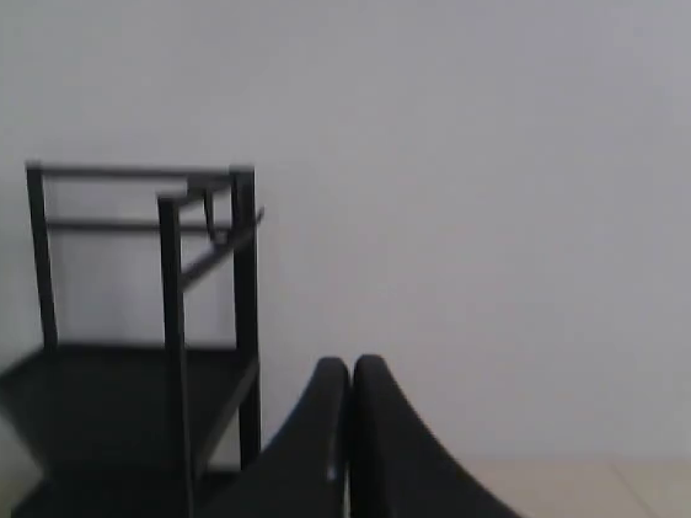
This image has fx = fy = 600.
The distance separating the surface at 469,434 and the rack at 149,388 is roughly 38 centimeters.
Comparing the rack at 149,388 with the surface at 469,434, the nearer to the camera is the rack at 149,388.
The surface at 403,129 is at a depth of 64 centimeters.
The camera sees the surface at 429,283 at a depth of 69 centimeters.
